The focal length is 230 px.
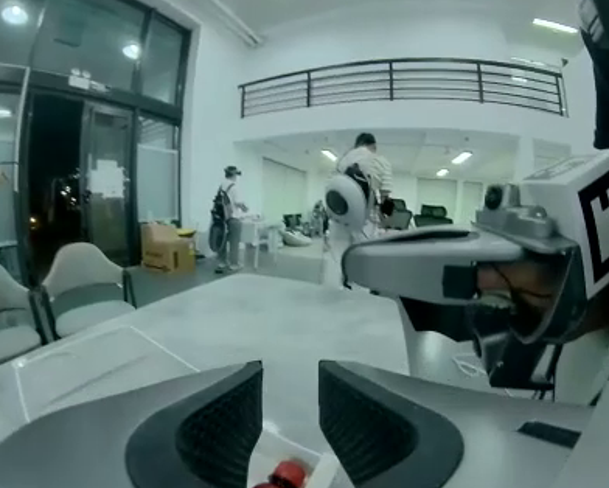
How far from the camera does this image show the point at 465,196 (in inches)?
310.31

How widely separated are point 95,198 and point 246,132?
3343 millimetres

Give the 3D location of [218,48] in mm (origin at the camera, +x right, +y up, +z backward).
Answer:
(-1720, 4116, -3893)

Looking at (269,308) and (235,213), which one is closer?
(269,308)

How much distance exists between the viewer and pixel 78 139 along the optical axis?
2.225 metres

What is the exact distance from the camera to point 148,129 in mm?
3297

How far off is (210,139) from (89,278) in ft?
12.909

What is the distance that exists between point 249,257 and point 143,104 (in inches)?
127.56

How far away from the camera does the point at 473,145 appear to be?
409.7cm

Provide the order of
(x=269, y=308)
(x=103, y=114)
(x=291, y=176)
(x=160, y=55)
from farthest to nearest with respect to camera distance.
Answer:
(x=291, y=176), (x=160, y=55), (x=103, y=114), (x=269, y=308)

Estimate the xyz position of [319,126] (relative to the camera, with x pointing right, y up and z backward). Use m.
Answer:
(0.306, 2.263, -4.267)

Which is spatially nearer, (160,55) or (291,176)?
(160,55)

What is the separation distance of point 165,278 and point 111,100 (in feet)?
9.320

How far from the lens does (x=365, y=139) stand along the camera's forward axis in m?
1.900

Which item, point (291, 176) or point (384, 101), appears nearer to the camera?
point (384, 101)

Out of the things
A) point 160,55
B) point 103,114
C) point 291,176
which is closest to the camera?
point 103,114

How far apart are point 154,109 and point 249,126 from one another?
81.30 inches

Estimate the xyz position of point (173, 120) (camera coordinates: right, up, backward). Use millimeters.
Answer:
(-2393, 2325, -3681)

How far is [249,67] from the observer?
467.5cm

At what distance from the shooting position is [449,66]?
3.323 m

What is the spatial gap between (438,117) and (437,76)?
85.5cm

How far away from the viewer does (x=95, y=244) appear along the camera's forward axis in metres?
2.702

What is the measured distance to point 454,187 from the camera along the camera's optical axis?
797.0 cm
